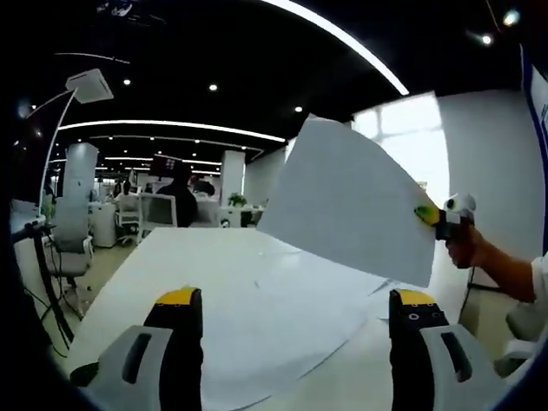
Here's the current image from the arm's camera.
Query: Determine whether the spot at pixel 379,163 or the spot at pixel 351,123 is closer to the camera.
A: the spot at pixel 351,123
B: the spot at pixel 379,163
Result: B: the spot at pixel 379,163
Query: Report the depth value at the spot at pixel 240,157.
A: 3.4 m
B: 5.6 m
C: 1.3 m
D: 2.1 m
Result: B: 5.6 m
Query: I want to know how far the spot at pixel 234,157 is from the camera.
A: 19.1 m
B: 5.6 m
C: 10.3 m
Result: B: 5.6 m
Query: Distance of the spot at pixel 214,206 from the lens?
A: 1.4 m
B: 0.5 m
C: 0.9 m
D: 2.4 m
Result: D: 2.4 m
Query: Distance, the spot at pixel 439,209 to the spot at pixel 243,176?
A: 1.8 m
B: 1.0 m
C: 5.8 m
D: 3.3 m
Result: C: 5.8 m
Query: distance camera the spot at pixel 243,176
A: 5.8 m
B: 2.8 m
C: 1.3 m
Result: A: 5.8 m
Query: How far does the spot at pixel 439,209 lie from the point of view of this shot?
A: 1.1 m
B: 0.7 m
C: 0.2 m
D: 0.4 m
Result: C: 0.2 m
